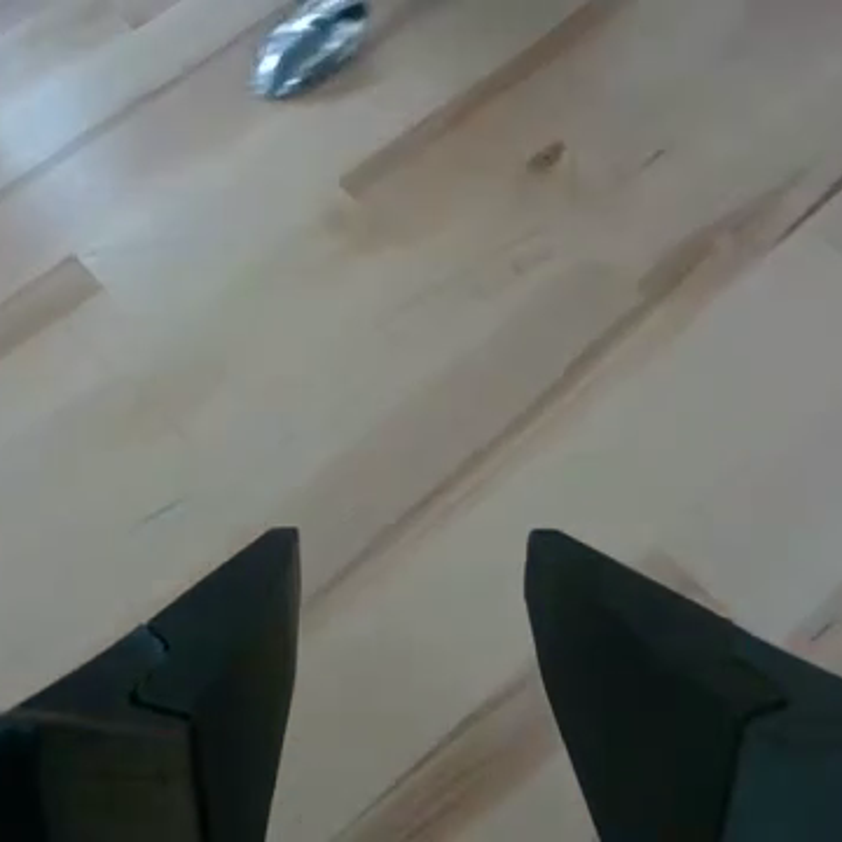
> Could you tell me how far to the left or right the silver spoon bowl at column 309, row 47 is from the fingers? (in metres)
0.026 m to the left
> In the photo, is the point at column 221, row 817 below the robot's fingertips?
Yes
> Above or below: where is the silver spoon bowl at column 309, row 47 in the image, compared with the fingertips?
Above
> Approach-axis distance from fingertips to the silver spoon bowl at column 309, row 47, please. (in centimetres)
About 24.8 cm
